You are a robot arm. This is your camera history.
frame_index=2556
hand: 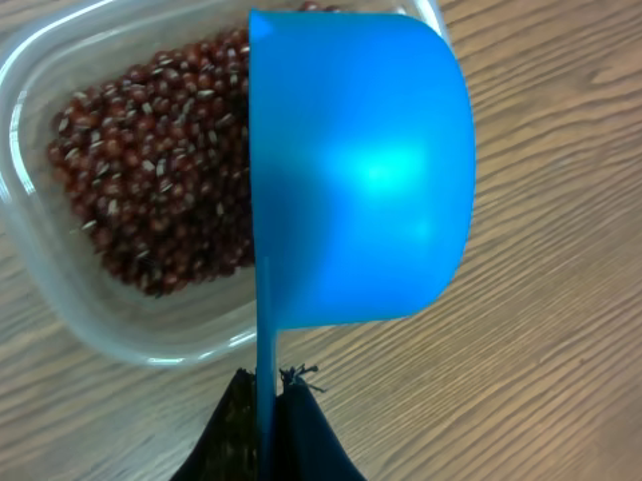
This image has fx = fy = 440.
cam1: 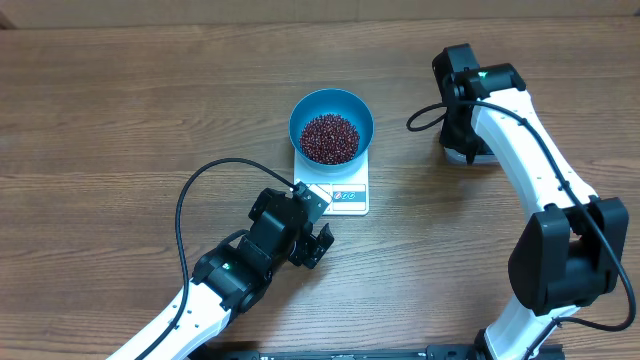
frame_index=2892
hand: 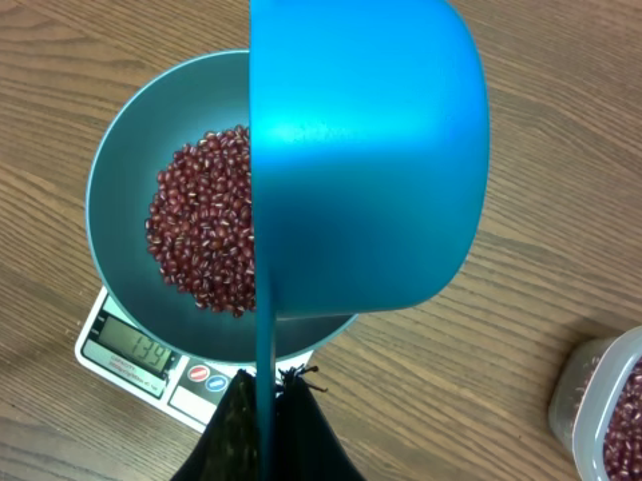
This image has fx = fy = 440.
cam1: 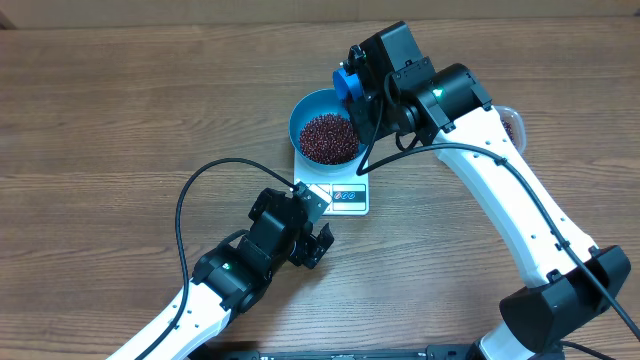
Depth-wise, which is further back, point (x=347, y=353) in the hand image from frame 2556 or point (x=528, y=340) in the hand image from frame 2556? point (x=528, y=340) in the hand image from frame 2556
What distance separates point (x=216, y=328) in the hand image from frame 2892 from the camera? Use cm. 24
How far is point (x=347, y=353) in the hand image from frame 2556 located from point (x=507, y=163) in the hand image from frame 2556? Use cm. 15
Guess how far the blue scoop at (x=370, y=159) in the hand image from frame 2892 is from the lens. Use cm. 7
